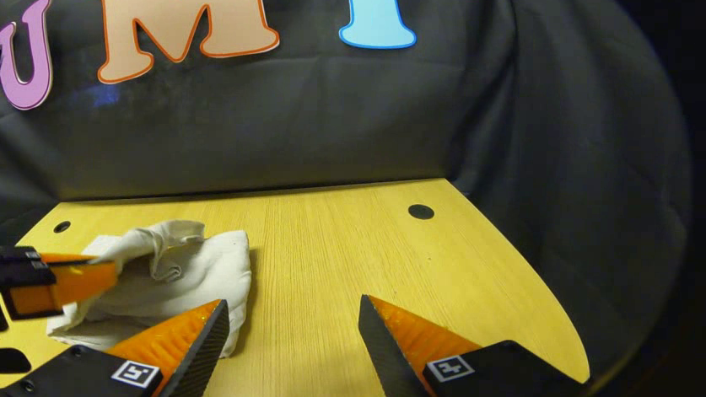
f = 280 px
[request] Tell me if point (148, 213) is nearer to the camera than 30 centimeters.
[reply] No.
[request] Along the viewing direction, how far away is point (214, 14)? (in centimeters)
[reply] 31.3
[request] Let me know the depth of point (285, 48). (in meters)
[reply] 0.398
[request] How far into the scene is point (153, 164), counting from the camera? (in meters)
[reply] 0.436
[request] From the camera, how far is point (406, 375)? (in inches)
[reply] 3.2
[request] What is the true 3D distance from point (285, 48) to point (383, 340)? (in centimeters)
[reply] 49.0
